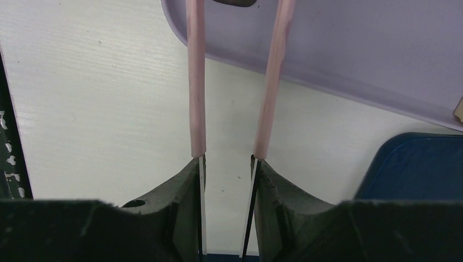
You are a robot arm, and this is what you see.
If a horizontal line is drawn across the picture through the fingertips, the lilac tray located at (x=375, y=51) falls above it.
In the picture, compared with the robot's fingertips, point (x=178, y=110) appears higher.
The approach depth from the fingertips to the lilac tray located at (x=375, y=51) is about 6.0 centimeters.
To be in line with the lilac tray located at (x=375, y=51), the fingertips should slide 9.9 centimeters right.
